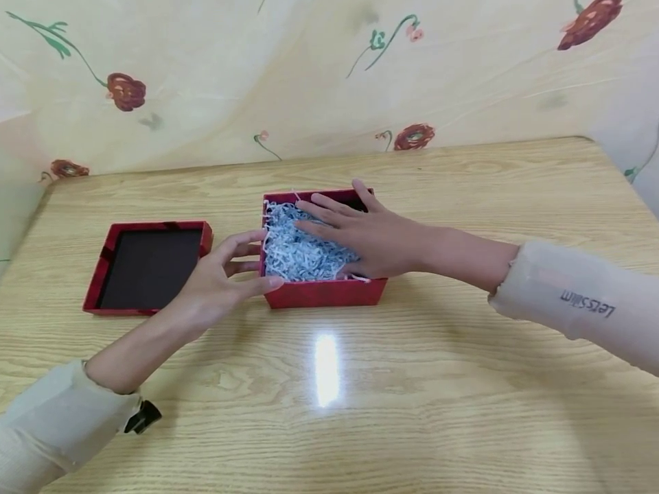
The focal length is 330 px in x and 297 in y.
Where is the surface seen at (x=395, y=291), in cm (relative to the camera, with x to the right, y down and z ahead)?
(9.0, 6.8, 46.0)

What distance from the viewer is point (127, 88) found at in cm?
44.4

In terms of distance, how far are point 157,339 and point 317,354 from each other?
0.200 m

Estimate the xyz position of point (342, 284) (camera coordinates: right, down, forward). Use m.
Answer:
(0.014, 0.048, 0.377)

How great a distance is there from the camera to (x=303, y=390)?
1.282 feet

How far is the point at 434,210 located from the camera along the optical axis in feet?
1.748

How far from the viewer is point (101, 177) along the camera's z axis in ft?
1.971

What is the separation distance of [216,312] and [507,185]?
1.651 ft

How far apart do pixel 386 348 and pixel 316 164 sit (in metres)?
0.367

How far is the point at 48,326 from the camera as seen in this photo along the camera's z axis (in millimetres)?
436

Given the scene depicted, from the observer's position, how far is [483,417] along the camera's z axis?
0.378 metres

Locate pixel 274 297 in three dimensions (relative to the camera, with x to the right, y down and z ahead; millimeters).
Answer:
(-69, 71, 403)

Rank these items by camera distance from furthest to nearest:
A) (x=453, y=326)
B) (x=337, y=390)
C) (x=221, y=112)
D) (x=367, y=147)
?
(x=367, y=147) → (x=221, y=112) → (x=453, y=326) → (x=337, y=390)

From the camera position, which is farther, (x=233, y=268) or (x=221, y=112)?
(x=221, y=112)

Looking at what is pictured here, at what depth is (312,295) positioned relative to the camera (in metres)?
0.399

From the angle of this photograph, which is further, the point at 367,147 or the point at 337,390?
the point at 367,147

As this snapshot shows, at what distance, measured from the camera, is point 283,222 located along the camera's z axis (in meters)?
0.437

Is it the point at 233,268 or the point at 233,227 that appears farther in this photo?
the point at 233,227

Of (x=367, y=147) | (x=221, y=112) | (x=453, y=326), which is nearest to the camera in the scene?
(x=453, y=326)

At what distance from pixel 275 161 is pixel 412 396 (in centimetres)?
47.3

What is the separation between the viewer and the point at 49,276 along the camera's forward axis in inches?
18.69

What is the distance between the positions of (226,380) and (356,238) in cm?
25.5

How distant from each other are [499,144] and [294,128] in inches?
14.36
